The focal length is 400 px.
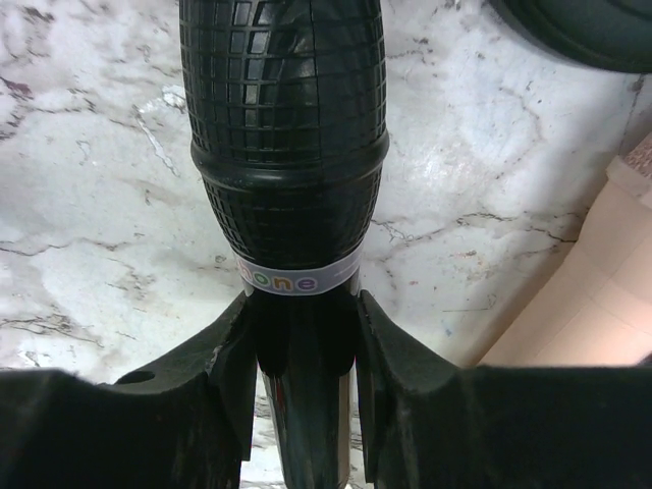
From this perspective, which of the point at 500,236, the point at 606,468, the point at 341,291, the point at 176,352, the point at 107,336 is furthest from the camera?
the point at 107,336

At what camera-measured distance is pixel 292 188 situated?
8.2 cm

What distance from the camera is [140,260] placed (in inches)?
5.73

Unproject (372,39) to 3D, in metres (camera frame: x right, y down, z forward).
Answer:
(0.008, -0.040, 0.076)

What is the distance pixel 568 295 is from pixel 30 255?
18.5cm

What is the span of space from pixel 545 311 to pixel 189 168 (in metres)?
0.12

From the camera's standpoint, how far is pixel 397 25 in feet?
0.35

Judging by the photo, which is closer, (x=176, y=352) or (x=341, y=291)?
(x=176, y=352)

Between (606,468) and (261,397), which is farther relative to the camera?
(261,397)

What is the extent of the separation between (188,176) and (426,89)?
78 mm

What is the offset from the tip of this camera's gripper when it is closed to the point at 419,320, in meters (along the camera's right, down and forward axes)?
(0.042, 0.010, 0.012)

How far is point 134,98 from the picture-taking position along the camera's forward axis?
0.12 meters

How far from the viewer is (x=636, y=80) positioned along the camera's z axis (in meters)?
0.11

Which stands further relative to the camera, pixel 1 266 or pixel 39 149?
pixel 1 266

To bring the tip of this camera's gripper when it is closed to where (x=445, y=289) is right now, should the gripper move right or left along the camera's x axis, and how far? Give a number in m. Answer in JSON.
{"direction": "right", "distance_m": 0.050}

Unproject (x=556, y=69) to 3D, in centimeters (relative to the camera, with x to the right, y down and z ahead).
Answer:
(6.4, -5.0, 11.1)

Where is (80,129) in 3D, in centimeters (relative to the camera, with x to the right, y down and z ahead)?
(-7.6, -3.6, 12.0)

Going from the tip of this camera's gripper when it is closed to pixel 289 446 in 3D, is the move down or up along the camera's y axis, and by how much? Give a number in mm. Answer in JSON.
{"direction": "down", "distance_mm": 53}

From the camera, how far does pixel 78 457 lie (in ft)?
0.14

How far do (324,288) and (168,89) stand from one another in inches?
2.87

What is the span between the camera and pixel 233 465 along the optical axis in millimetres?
91

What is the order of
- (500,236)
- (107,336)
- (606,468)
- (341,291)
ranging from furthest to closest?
(107,336) > (500,236) > (341,291) > (606,468)

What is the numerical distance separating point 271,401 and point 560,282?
4.06 inches

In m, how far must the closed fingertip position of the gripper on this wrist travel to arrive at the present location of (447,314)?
0.05

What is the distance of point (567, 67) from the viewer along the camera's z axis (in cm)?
11.1

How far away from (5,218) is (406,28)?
145mm

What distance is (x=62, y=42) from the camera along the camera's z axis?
10.8 centimetres
